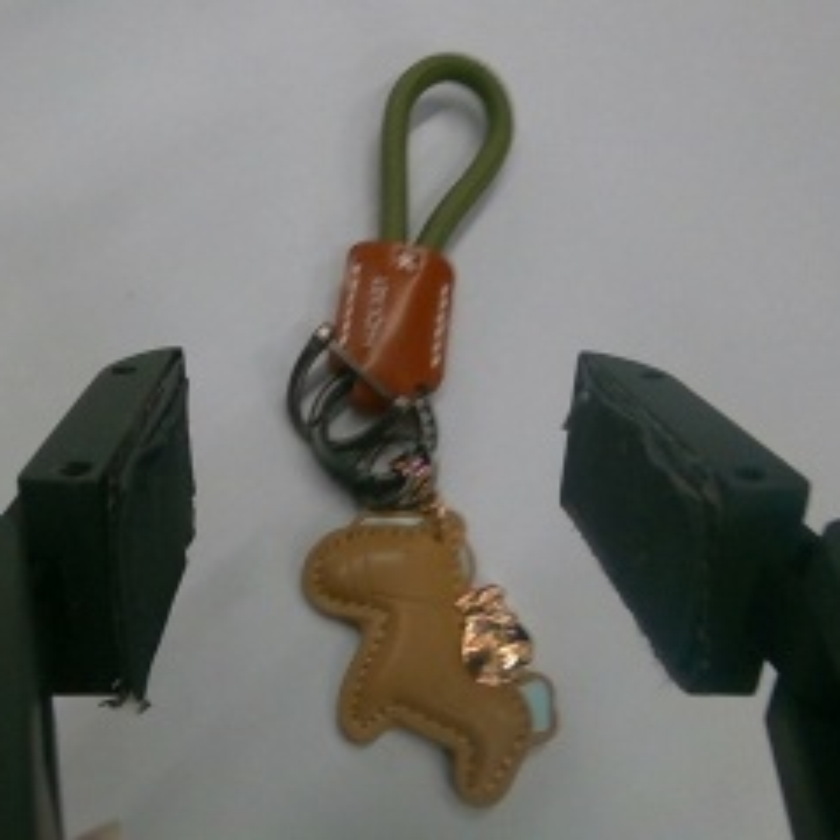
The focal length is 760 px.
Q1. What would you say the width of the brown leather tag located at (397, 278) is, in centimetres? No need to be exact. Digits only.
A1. 2

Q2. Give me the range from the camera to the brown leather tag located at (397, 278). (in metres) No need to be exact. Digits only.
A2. 0.17

